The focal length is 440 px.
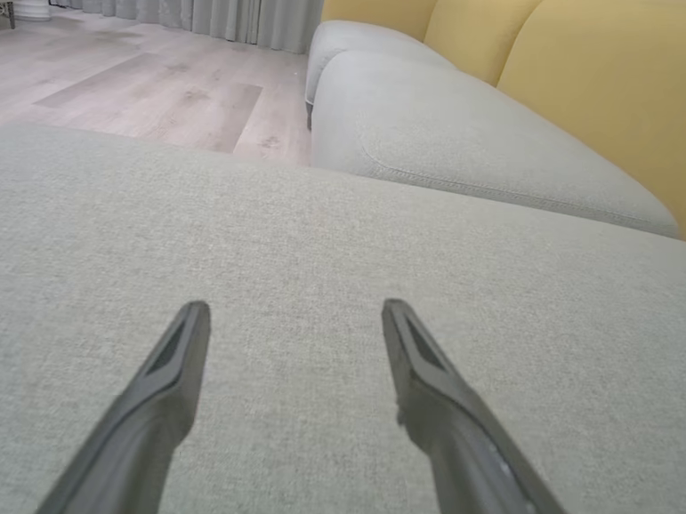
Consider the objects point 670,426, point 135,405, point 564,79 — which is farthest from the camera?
point 564,79

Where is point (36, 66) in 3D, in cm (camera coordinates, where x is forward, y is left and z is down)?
(177.8, 133.9, -84.2)

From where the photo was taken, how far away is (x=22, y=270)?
22.1cm

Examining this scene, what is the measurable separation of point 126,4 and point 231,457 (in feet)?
12.987

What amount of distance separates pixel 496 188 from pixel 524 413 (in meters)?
0.494

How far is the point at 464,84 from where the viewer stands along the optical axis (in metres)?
1.202

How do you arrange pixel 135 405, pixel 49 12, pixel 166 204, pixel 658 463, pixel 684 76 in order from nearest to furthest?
pixel 135 405
pixel 658 463
pixel 166 204
pixel 684 76
pixel 49 12

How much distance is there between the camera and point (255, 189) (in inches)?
14.31

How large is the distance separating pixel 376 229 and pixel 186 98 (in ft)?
5.784

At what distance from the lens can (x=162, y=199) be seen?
315 millimetres

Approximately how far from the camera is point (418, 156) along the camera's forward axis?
0.665m

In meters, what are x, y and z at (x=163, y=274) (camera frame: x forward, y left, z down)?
(0.244, 0.105, 0.010)

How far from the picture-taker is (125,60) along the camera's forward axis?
217.1cm

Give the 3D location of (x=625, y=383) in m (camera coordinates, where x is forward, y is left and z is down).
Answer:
(0.258, -0.160, 0.072)

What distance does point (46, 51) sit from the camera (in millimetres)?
2006

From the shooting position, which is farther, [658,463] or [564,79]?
[564,79]

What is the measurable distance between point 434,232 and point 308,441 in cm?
22.2

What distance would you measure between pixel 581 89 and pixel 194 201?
115.2 centimetres

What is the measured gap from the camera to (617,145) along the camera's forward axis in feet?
3.240

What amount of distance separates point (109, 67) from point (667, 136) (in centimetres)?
215.7

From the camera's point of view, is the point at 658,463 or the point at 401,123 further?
the point at 401,123

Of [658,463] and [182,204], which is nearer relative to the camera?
[658,463]

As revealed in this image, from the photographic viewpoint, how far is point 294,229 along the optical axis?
1.041ft
